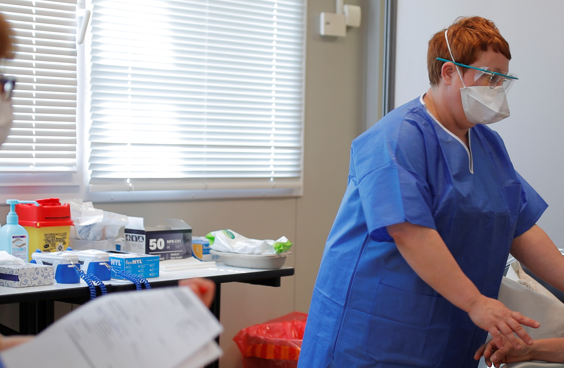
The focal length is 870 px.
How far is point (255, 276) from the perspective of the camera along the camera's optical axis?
112 inches

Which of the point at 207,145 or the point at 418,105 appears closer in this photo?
the point at 418,105

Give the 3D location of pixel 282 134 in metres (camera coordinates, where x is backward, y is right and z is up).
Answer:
(-3.65, 0.00, 0.20)

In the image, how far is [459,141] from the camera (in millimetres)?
2161

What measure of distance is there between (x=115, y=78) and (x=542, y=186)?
5.17ft

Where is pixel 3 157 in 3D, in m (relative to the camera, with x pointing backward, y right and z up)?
(-3.00, -0.94, 0.09)

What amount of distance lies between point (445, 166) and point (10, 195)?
159 centimetres

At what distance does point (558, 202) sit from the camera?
2.60 metres

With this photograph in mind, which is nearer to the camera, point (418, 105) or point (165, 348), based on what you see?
point (165, 348)

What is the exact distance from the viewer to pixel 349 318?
2123 millimetres

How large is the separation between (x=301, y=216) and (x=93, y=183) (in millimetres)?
928

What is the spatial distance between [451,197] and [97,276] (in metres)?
1.09

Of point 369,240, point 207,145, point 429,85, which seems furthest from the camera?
point 207,145

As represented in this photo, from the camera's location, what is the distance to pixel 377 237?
2.10m

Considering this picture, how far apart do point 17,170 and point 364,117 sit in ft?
5.08

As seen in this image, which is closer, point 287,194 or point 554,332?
point 554,332

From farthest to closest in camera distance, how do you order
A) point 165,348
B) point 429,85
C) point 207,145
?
point 207,145, point 429,85, point 165,348

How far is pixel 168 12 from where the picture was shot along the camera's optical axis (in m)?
3.35

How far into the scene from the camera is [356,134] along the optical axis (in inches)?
152

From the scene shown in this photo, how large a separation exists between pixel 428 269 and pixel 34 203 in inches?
55.1

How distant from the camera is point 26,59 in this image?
3045 millimetres

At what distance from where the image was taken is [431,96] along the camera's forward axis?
2224 millimetres

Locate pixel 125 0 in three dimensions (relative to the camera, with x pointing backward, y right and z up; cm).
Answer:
(-326, -57, 67)
